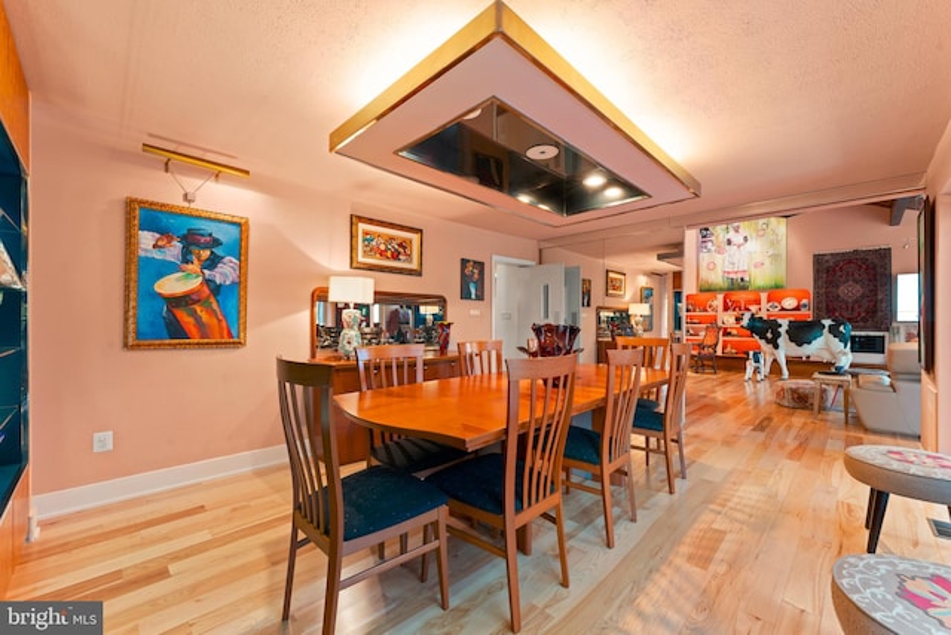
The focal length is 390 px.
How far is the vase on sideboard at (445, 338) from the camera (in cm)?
383.6
